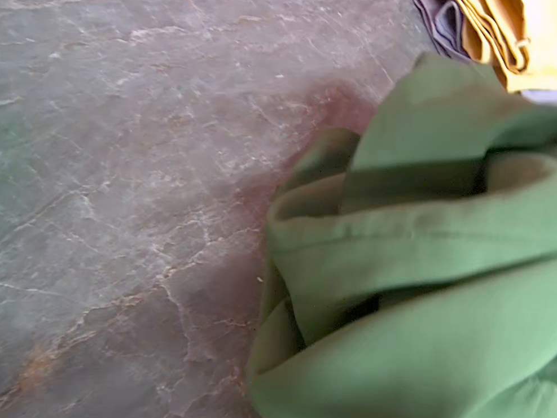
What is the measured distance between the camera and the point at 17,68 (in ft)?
0.842

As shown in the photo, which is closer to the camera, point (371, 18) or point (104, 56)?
point (104, 56)

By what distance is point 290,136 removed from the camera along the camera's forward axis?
11.23 inches

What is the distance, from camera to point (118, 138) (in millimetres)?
250

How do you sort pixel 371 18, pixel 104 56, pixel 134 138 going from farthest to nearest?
pixel 371 18 > pixel 104 56 > pixel 134 138

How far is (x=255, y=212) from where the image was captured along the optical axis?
0.248 m

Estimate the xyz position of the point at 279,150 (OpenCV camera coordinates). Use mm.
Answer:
(3, -37, 277)

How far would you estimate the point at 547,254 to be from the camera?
0.100m

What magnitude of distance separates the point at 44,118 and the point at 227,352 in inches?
6.36

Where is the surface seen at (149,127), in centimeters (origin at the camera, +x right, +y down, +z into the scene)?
(-7.7, -4.6, 25.9)

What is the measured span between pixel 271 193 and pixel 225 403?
12.4 centimetres

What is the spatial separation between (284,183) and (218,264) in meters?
0.068

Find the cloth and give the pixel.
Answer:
(446, 296)

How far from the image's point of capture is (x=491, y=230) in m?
0.101

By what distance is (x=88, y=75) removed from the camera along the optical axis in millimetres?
267

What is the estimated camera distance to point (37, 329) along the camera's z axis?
0.189 m

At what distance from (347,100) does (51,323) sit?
24.8 centimetres

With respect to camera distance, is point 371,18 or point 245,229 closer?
point 245,229
